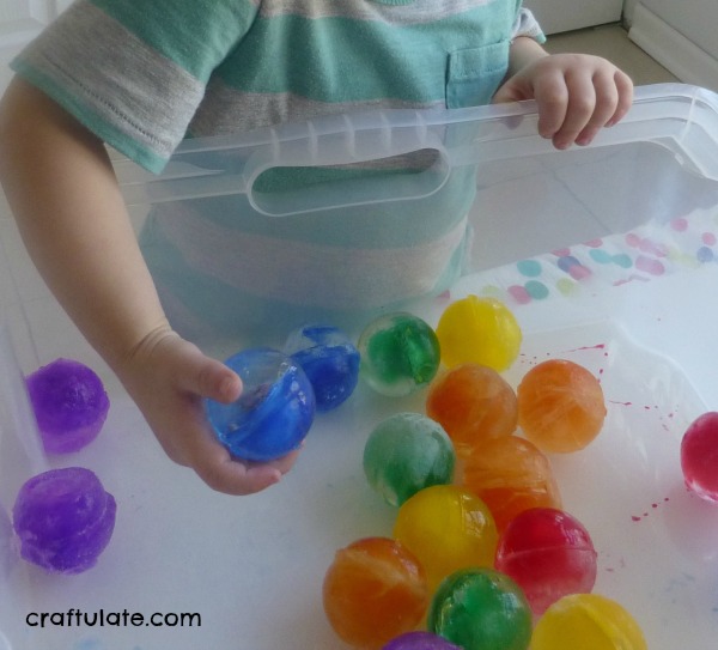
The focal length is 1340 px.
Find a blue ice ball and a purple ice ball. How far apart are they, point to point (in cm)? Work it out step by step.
Blue ice ball: pixel (265, 406), depth ≈ 59.5 cm
Purple ice ball: pixel (64, 520), depth ≈ 61.1 cm
Offset across the image ≈ 10.7 cm
Depth offset = 61.1 − 59.5 = 1.6 cm
Straight-line distance = √(offset across the image² + depth offset²) = √(10.7² + 1.6²) = 10.8 cm
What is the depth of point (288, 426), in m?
0.603
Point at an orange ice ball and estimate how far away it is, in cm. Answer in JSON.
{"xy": [511, 478], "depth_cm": 64.0}
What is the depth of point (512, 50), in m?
0.766
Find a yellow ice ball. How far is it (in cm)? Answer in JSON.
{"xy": [479, 333], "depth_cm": 71.5}
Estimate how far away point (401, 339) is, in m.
0.692
